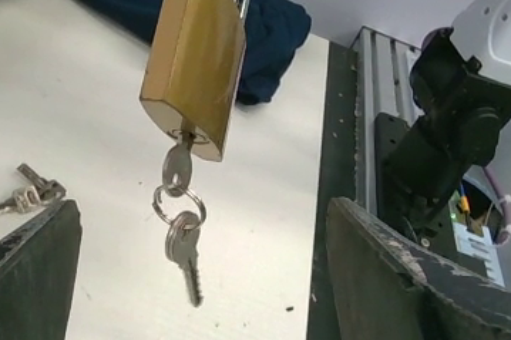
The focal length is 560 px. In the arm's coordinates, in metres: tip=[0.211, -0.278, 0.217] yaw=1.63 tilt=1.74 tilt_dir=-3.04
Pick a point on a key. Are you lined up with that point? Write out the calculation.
Key: pixel (184, 231)
Spot straight below the gripper: below the image
Error right in the image ≈ 0.004 m
Error up in the image ≈ 0.027 m
Image right, in the arm's axes = (cos(yaw), sin(yaw)) = (cos(1.63), sin(1.63)) = (-0.059, 0.998)
Image up, in the arm's axes = (-sin(yaw), cos(yaw)) = (-0.998, -0.059)
Move = error right × image right + error up × image up = 0.004 × (-0.059, 0.998) + 0.027 × (-0.998, -0.059) = (-0.027, 0.002) m
Goal = tip + move = (0.211, -0.278) + (-0.027, 0.002) = (0.184, -0.276) m
Length of the move = √((-0.027)² + 0.002²) = 0.027 m
Lined up (within 0.02 m)? 0.027 ≥ 0.02, so no
